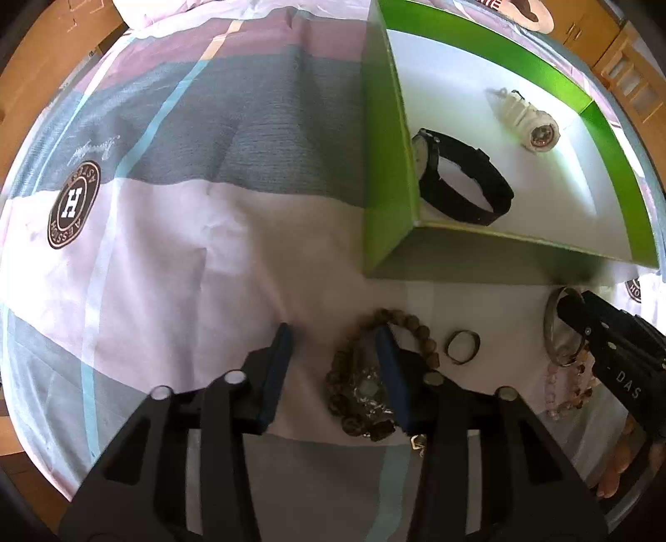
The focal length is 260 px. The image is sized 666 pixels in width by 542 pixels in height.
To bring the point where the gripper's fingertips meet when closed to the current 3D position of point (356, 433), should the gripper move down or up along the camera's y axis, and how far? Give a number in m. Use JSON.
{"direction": "down", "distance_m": 0.044}

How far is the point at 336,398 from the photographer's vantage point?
4.31 inches

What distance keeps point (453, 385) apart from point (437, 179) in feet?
0.322

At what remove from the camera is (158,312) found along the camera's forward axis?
0.117m

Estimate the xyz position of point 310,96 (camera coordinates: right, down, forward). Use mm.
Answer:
(-17, -125, 160)

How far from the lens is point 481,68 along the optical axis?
158mm

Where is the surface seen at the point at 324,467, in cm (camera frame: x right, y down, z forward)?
(-0.5, 10.7, 10.5)

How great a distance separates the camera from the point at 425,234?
0.221 ft

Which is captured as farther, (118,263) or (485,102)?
(485,102)

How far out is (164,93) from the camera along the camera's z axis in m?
0.158

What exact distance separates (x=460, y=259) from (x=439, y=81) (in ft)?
0.651

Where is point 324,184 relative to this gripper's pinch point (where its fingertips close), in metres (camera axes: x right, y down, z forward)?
(-0.004, -0.081, 0.011)

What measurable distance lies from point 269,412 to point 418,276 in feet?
0.296

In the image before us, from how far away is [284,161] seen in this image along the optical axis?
0.470 feet

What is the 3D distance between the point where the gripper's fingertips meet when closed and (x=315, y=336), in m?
0.012

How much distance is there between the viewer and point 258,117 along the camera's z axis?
0.151m

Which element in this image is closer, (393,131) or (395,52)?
(393,131)

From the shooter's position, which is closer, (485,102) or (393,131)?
(393,131)

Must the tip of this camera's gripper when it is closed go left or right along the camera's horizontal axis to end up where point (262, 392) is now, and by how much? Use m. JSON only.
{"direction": "left", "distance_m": 0.023}

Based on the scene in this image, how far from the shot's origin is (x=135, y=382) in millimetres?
106

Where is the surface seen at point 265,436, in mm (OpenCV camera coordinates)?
(-35, 88, 107)

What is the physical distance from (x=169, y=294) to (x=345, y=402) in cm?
10.9

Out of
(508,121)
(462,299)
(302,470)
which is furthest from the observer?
(508,121)

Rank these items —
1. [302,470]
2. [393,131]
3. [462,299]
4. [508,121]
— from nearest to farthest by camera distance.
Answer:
1. [393,131]
2. [302,470]
3. [462,299]
4. [508,121]

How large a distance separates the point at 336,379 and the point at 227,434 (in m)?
0.067

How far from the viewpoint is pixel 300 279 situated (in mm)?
128
